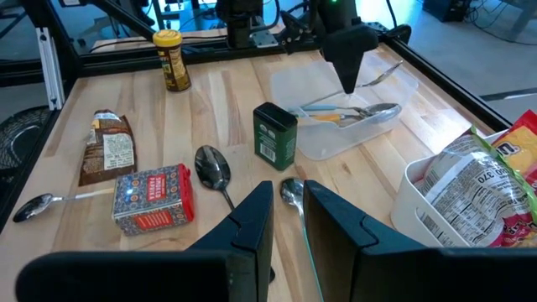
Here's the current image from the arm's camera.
If a hook dragged the red box at pixel 152,199 horizontally until it lined up with the picture's centre, would it move right or left? Format: JSON
Answer: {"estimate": "right"}
Would the brown packet at pixel 107,146 sit on the left once the photo is rotated through 180 degrees? Format: JSON
Answer: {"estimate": "no"}
